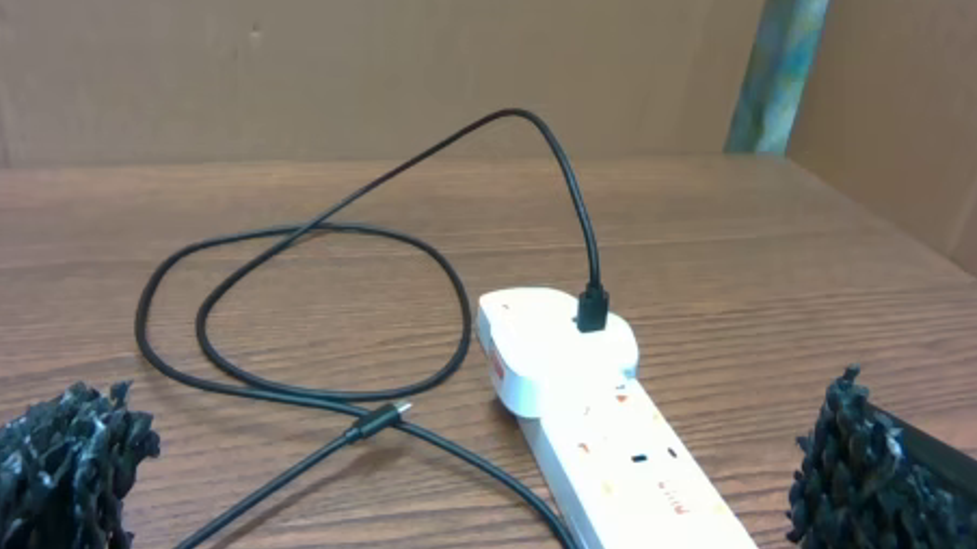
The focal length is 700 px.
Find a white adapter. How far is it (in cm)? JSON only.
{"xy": [645, 511], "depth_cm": 28.0}
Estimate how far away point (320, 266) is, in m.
0.47
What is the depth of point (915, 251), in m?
0.56
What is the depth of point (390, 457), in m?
0.33
